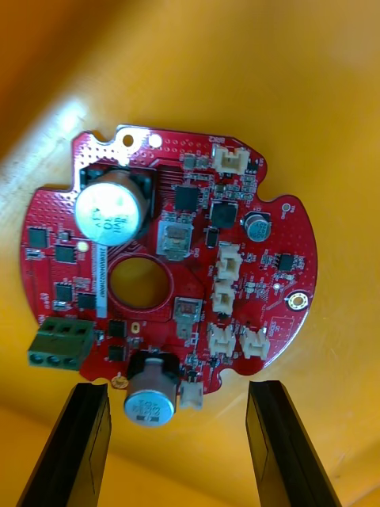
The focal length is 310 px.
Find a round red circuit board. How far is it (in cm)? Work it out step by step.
Pixel: (199, 261)
Edges: (33, 195), (290, 340)
Size in the image = √((290 − 33)² + (340 − 195)²) = 295 px
True size ≈ 9.1 cm
Depth = focal length × true size / size in the image = 310 × 9.1 / 295 = 9.6 cm
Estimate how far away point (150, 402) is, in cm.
9.3
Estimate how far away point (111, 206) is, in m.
0.072
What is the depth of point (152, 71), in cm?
8.1
